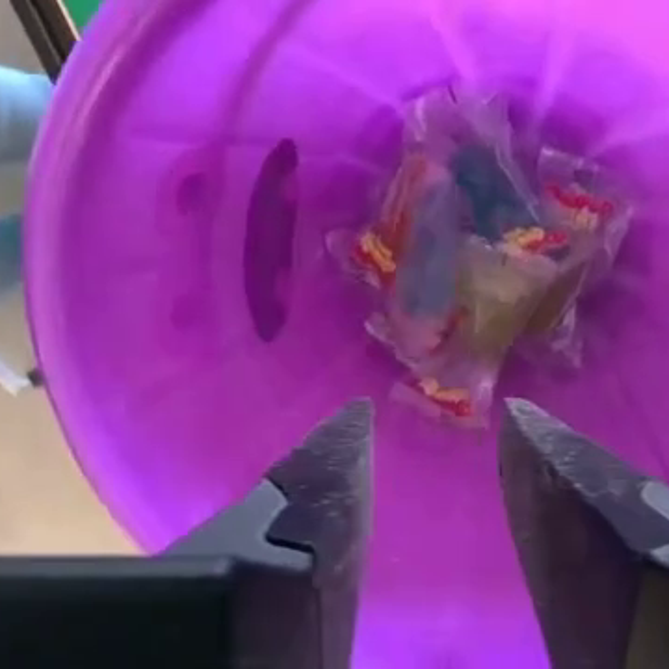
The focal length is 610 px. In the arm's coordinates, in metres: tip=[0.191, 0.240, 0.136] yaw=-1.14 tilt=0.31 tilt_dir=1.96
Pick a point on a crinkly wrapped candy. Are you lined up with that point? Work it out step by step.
Crinkly wrapped candy: pixel (472, 279)
Where the gripper would land: (522, 276)
Gap right in the picture: about -0.017 m
Gap up in the picture: about -0.002 m
Picture right, in the arm's axes = (cos(yaw), sin(yaw)) = (cos(-1.14), sin(-1.14)) = (0.418, -0.909)
Picture up, in the arm's axes = (-sin(yaw), cos(yaw)) = (0.909, 0.418)
Move = gap right * picture right + gap up * picture up = -0.017 * (0.418, -0.909) + (-0.002) * (0.909, 0.418) = (-0.009, 0.015) m
Target = tip + move = (0.191, 0.240) + (-0.009, 0.015) = (0.182, 0.255) m
Length of the move = sqrt((-0.009)^2 + 0.015^2) = 0.017 m
Lined up (within 0.02 m)? 0.017 < 0.02, so yes
